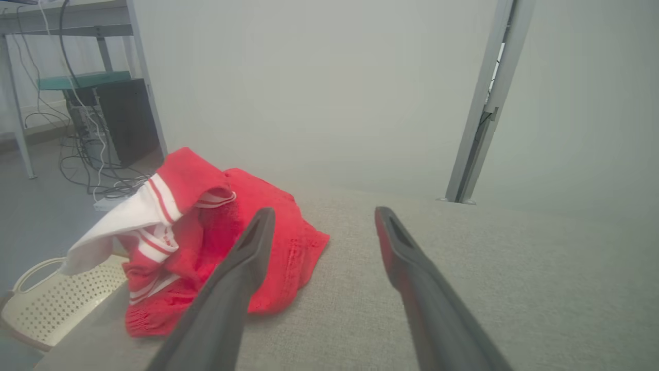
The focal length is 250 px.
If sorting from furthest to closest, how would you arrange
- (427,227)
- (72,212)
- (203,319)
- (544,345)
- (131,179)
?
(131,179) > (72,212) > (427,227) > (544,345) > (203,319)

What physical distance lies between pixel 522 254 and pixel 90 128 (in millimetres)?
1791

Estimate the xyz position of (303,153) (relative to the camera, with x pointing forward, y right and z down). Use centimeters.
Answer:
(77.9, -7.9, -8.3)

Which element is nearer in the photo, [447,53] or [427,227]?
[427,227]

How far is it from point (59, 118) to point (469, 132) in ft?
8.296

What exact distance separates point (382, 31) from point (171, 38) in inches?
23.52

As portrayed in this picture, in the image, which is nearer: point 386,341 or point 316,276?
point 386,341

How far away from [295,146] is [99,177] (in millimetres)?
1156

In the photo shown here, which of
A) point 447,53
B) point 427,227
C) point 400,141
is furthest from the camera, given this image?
point 400,141

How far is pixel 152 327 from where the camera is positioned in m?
0.202

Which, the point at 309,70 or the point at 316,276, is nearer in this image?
the point at 316,276

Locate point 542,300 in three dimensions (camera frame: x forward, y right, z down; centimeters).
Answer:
(25.0, 21.6, 12.1)

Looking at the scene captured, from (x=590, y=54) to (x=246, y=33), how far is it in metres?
0.805

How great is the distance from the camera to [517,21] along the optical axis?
53.0 cm

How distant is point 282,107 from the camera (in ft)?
2.396

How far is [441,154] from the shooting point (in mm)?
684

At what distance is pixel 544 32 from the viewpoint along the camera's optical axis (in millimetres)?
523

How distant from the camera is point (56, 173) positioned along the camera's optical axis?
1.263m

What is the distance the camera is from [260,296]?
0.216m

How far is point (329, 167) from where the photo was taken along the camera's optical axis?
78.1 cm

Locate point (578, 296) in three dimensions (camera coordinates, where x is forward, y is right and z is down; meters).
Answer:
(0.254, 0.262, 0.121)

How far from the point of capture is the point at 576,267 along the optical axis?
11.67 inches

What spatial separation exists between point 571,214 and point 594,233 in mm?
383
